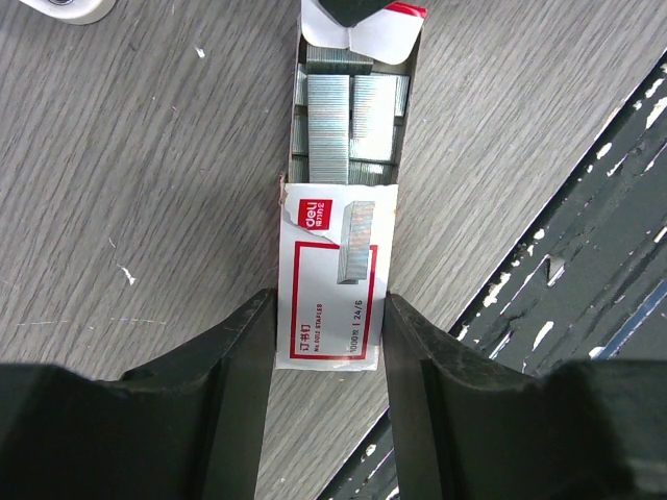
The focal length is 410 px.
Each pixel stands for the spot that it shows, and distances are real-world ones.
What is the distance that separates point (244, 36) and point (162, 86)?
3.0cm

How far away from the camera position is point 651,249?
0.522 ft

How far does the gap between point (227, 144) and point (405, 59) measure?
2.42 inches

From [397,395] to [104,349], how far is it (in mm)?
111

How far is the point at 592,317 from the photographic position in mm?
166

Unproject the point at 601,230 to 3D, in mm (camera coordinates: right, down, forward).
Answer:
(103, -8, 155)

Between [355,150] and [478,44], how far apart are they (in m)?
0.055

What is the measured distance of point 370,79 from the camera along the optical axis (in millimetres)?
119

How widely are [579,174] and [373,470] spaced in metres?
0.148

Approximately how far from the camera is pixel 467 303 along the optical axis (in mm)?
159

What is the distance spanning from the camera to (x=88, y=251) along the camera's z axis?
0.460 feet

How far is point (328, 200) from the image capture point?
12.2 cm

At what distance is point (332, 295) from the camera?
0.133 metres

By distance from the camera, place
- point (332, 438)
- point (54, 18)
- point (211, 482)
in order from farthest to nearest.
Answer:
point (332, 438) > point (54, 18) > point (211, 482)

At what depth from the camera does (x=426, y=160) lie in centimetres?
14.1

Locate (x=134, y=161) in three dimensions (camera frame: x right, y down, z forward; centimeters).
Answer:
(-6.5, -2.9, 13.3)

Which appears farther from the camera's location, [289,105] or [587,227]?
[587,227]

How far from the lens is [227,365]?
0.262 feet

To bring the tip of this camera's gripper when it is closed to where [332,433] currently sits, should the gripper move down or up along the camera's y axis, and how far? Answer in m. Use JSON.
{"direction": "down", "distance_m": 0.060}

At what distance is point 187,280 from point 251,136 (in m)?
0.056

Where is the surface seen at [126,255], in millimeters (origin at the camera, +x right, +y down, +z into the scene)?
(-72, 1, 142)

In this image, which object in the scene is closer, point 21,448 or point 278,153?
point 21,448

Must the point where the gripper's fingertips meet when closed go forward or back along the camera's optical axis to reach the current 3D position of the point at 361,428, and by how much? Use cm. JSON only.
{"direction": "forward", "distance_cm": 2.3}

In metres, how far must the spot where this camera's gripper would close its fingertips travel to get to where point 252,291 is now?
0.028

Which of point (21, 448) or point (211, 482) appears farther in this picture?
point (211, 482)

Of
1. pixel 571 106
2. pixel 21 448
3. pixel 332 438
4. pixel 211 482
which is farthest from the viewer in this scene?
pixel 332 438

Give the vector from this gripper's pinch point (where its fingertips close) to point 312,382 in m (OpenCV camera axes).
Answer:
(-0.006, 0.036, 0.014)
